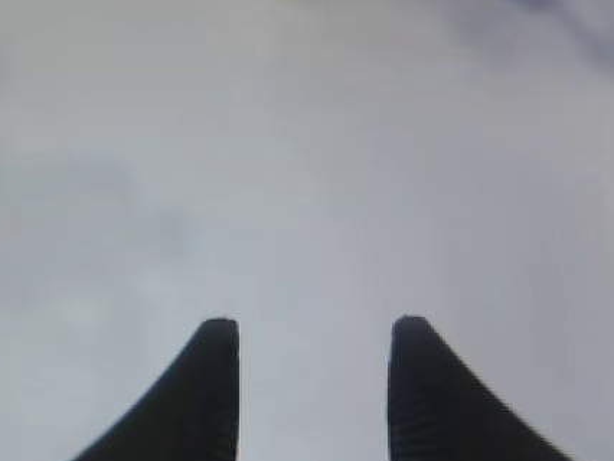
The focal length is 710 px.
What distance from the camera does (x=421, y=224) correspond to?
33.2cm

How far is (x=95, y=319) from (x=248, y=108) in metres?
0.127

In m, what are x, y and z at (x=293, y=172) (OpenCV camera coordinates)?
(-0.007, -0.028, 0.339)

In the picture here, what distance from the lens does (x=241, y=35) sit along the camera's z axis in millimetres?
341

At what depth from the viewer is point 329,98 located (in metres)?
0.336

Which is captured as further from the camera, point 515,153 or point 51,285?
point 51,285

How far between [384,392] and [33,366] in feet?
0.563

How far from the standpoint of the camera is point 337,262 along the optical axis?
33.6 cm

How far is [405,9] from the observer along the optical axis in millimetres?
331

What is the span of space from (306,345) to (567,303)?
12.0 centimetres

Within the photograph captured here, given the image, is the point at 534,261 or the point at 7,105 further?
the point at 7,105

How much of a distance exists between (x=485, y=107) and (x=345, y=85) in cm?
6.6

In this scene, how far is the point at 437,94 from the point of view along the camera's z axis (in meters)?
0.330

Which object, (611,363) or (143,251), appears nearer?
(611,363)

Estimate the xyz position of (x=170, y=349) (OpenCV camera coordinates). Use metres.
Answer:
(-0.066, 0.057, 0.347)

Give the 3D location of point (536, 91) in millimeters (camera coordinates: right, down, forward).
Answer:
(106, -64, 325)

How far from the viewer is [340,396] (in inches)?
13.26

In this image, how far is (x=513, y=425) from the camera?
0.087 meters

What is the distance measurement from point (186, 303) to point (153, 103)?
10.0 cm

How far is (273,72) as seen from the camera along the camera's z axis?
1.113 ft

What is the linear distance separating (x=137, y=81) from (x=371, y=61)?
11.6 cm
